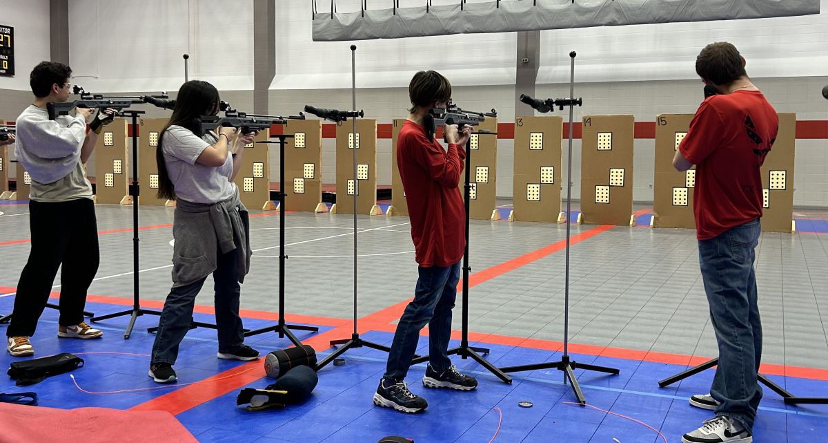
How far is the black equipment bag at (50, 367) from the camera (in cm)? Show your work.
Opposite edges: (7, 374), (84, 360)
Real size ≈ 40.5 cm
Apparent size = √((84 - 7)² + (374 - 360)²) = 78 px
Focal length ≈ 730 px
Distance = focal length × real size / apparent size = 730 × 40.5 / 78 = 379.0 cm
